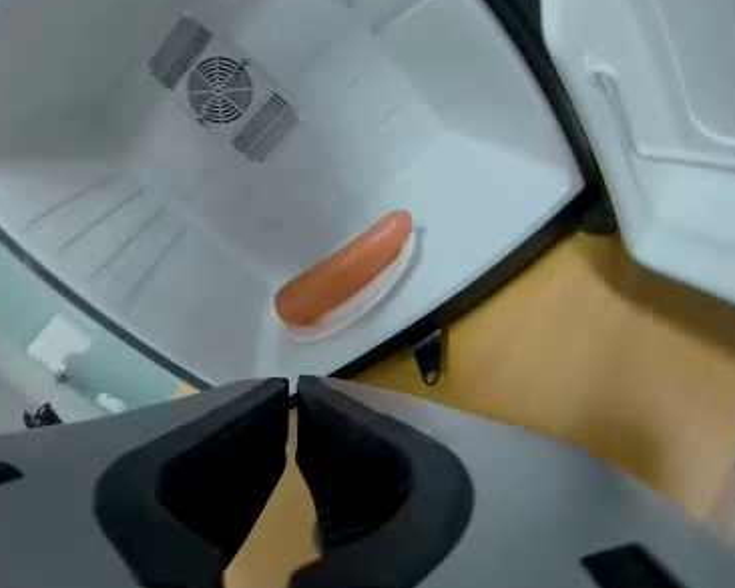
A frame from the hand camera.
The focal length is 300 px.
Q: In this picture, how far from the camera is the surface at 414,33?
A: 8.0 in from the camera.
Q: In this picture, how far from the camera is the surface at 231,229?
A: 15.7 in from the camera.
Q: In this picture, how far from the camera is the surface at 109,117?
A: 10.3 in from the camera.
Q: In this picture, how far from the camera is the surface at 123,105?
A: 10.1 in from the camera.
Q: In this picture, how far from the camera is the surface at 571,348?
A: 8.3 in from the camera.
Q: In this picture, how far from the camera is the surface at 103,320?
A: 8.7 in from the camera.
